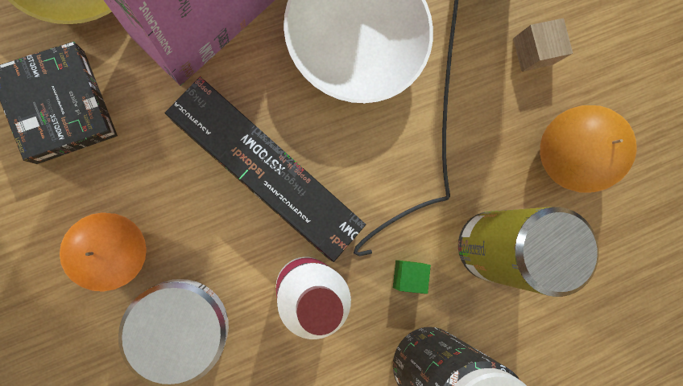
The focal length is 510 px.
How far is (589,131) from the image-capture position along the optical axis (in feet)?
1.43

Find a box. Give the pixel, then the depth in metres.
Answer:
[265, 169], 0.424 metres

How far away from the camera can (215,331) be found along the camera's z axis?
0.41 m

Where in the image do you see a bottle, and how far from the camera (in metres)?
(312, 298), 0.324 metres

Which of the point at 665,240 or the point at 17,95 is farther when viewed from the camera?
the point at 665,240

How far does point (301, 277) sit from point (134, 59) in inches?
10.20

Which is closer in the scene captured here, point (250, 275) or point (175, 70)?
point (175, 70)

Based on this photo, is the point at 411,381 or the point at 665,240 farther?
the point at 665,240

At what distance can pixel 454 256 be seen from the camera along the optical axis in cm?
48.3

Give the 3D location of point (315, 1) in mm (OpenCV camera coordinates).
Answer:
(-24, -176, 464)

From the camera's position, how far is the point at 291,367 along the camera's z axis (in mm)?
455

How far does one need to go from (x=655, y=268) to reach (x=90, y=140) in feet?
1.80

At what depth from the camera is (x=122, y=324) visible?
0.41 m

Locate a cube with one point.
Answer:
(542,44)

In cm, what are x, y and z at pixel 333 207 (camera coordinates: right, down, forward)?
(-0.7, 1.2, 43.0)

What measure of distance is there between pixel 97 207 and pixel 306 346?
0.22 meters

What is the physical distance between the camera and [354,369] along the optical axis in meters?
0.46

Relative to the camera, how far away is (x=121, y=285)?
405 millimetres

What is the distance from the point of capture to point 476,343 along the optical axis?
48.0 centimetres

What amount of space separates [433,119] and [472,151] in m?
0.05
